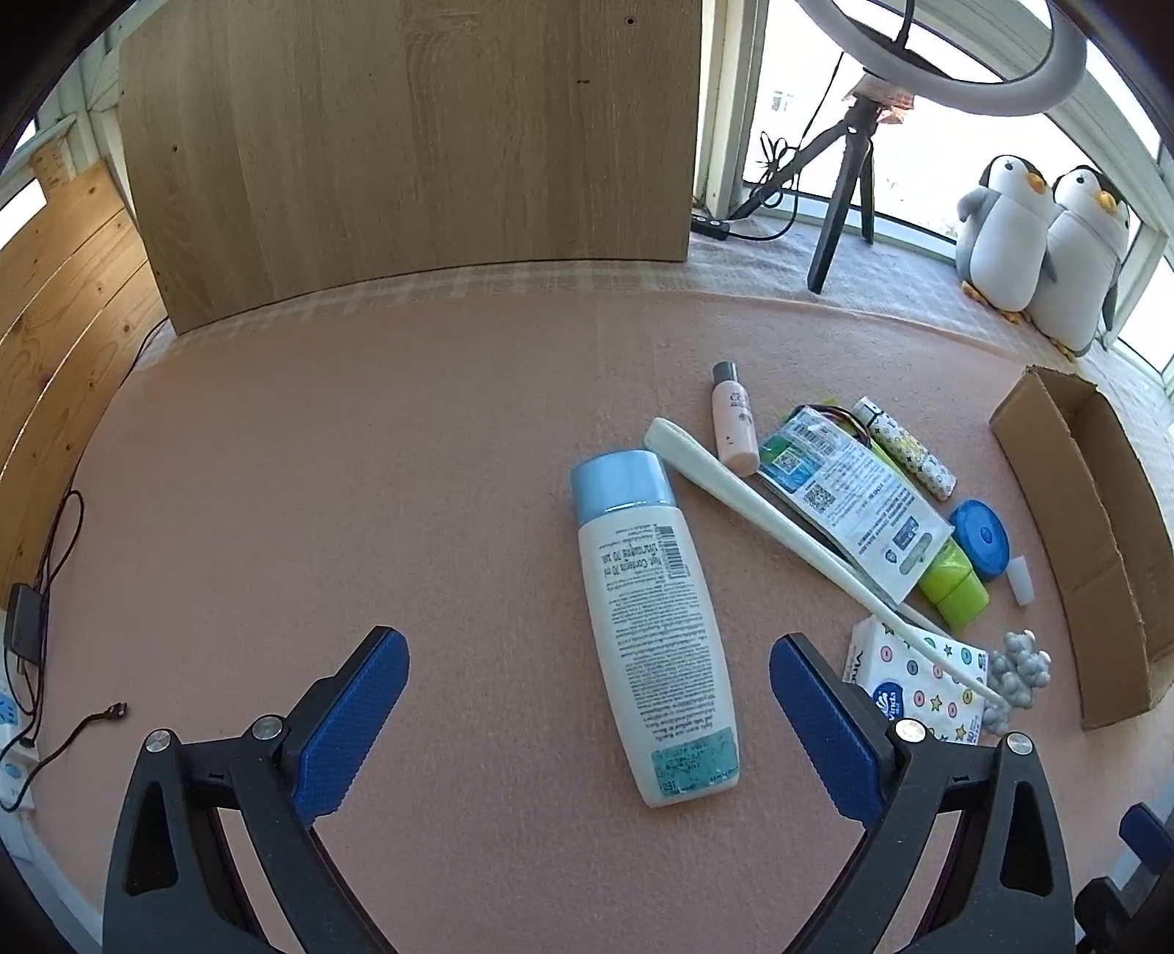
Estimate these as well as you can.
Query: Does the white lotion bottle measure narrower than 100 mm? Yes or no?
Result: Yes.
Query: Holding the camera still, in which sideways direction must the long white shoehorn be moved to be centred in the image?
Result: Left.
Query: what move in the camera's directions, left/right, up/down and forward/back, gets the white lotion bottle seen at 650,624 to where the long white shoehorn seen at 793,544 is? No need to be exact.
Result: Right: 74 mm / up: 27 mm / forward: 31 mm.
